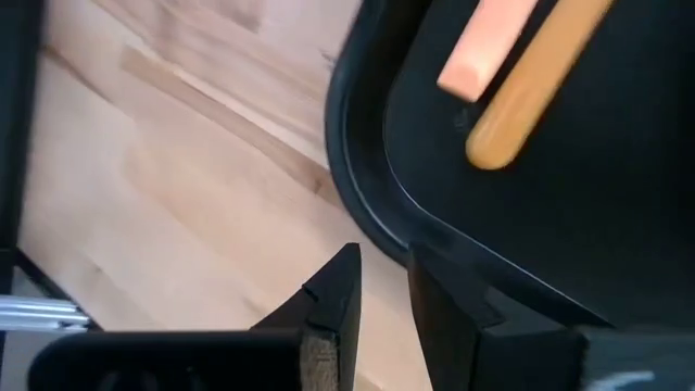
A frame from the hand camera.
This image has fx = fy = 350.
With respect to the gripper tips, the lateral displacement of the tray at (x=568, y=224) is 3.1 inches to the right.
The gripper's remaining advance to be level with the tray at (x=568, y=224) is 1.5 inches.
